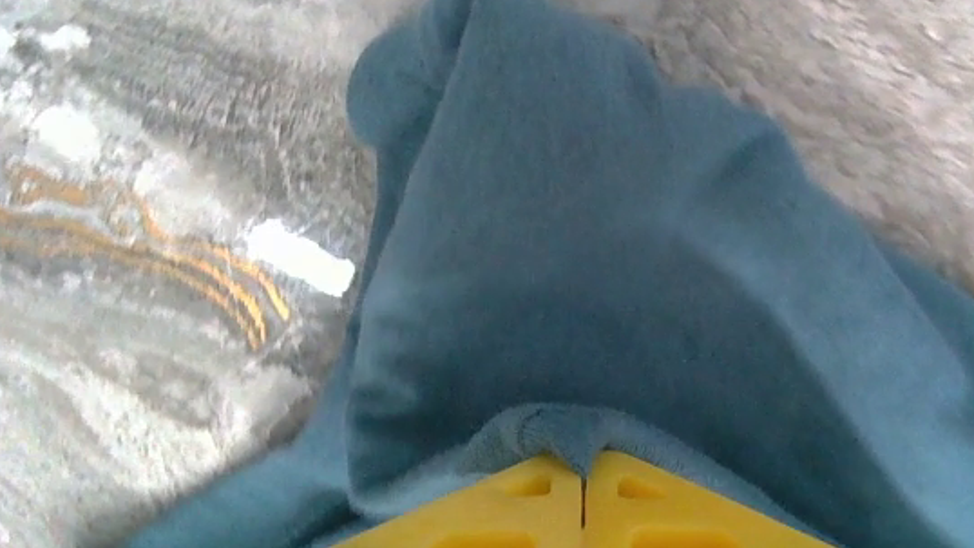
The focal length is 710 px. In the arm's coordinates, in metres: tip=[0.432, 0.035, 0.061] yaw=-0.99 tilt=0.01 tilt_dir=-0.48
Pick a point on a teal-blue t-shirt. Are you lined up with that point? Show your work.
Teal-blue t-shirt: pixel (600, 263)
Spot straight below the gripper: (579, 374)
Error right in the image ≈ 0.003 m
Error up in the image ≈ 0.019 m
Image right, in the arm's axes = (cos(yaw), sin(yaw)) = (cos(-0.99), sin(-0.99)) = (0.549, -0.836)
Image up, in the arm's axes = (-sin(yaw), cos(yaw)) = (0.836, 0.549)
Move = error right × image right + error up × image up = 0.003 × (0.549, -0.836) + 0.019 × (0.836, 0.549) = (0.018, 0.008) m
Goal = tip + move = (0.432, 0.035) + (0.018, 0.008) = (0.450, 0.043) m
Length of the move = √(0.018² + 0.008²) = 0.01970 m
Lined up (within 0.02 m)? 0.01970 < 0.02, so yes
